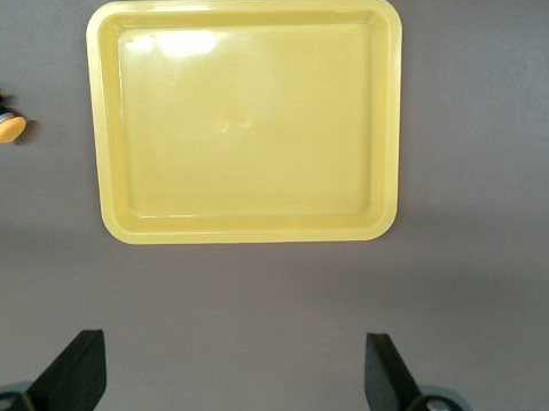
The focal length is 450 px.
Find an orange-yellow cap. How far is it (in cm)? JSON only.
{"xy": [12, 127], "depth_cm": 49.0}
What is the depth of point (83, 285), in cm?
54.8
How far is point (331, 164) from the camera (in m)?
0.517
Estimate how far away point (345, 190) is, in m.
0.522
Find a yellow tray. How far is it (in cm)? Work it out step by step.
Location: (246, 111)
Opposite edges: (94, 123), (398, 116)
Apparent span = sqrt((398 - 94)^2 + (123 - 116)^2) = 304 px
Actual span: about 33.2 cm
Distance from the camera = focal length * actual span / apparent span = 450 * 33.2 / 304 = 49.1 cm
